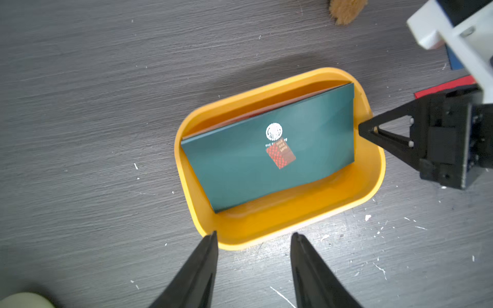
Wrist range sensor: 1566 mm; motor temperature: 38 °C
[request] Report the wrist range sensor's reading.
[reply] The wrist range sensor reads 1566 mm.
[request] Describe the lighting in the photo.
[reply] The scene is evenly lit, with only soft shadows.
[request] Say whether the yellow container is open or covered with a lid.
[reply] open, no lid
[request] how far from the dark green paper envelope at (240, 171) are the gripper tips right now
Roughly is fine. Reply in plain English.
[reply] Distance from the claw tips to the dark green paper envelope at (240, 171) is estimated at 12 cm.
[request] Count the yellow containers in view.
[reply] one
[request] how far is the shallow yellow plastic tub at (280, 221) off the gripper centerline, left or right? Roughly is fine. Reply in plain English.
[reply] The left/right gap between the gripper fingers and the shallow yellow plastic tub at (280, 221) measures 4 cm to the right.
